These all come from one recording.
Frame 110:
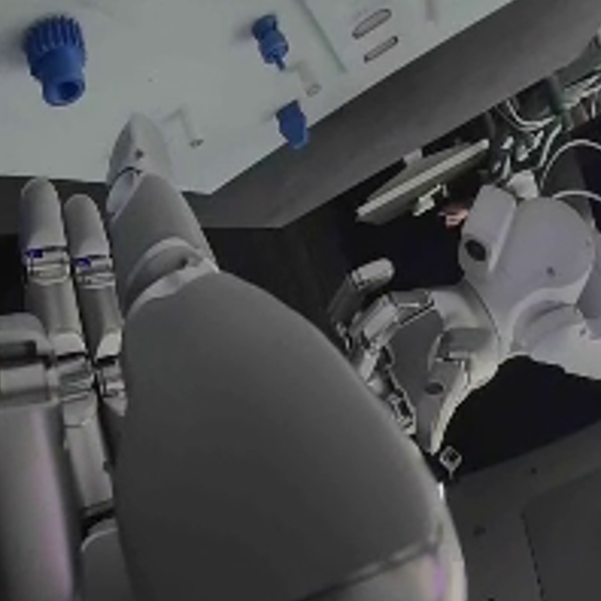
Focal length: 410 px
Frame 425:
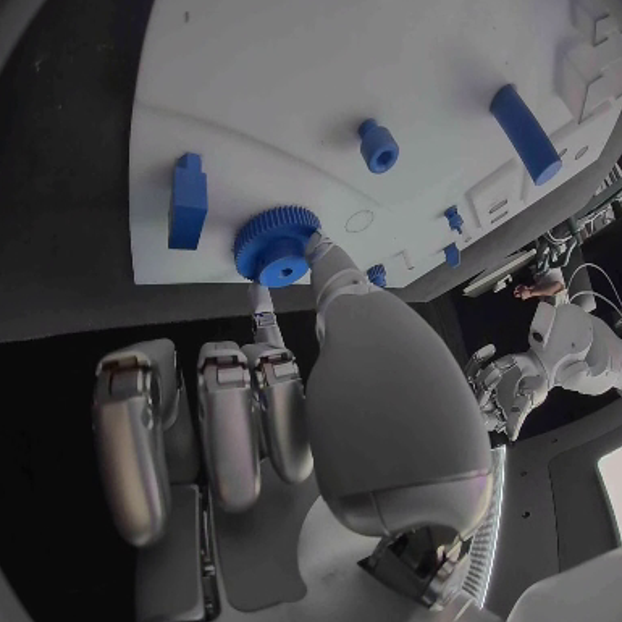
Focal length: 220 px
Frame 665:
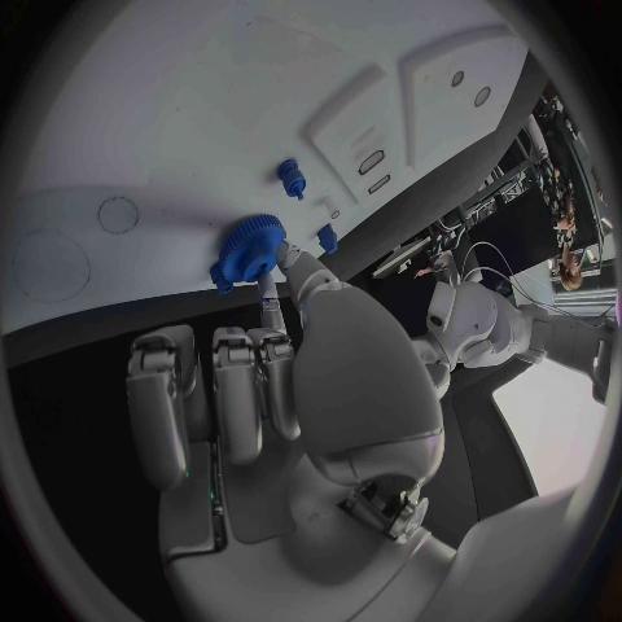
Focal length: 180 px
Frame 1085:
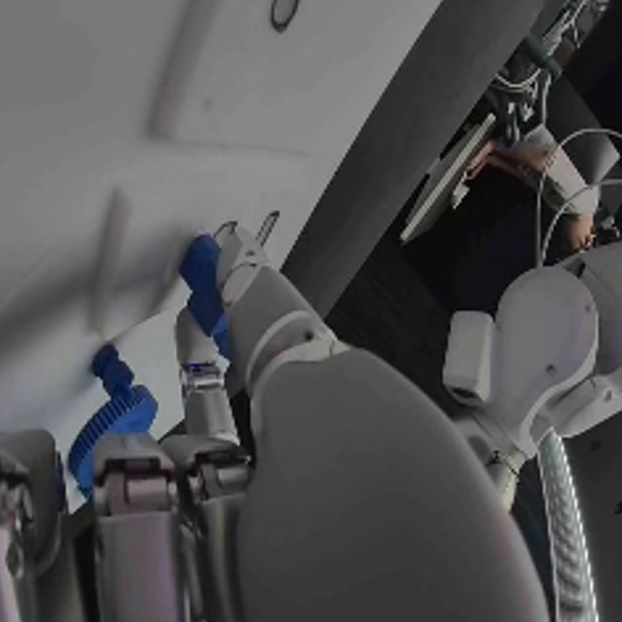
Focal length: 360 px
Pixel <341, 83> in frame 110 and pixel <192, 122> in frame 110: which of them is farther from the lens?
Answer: pixel <341, 83> in frame 110
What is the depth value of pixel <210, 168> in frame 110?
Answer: 328 millimetres
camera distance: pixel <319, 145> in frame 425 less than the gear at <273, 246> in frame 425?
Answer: yep
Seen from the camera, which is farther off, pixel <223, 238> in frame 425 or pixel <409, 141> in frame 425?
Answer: pixel <223, 238> in frame 425
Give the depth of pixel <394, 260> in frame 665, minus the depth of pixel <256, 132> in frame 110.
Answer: 1160 millimetres
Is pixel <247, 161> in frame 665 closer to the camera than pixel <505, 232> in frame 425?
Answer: yep
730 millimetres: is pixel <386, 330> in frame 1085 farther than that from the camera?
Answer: yep
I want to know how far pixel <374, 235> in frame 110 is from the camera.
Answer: 2814 millimetres
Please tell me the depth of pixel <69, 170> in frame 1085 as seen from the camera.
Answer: 74 millimetres
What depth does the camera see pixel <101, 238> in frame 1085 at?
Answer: 99 millimetres
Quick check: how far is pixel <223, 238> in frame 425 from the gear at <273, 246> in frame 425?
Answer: 31 millimetres
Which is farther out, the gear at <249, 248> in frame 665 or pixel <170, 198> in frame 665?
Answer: the gear at <249, 248> in frame 665
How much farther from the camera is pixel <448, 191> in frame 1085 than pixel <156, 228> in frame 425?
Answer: 1720 millimetres
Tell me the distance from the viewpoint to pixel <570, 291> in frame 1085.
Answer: 214 millimetres
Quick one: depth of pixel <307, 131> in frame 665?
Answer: 78 millimetres
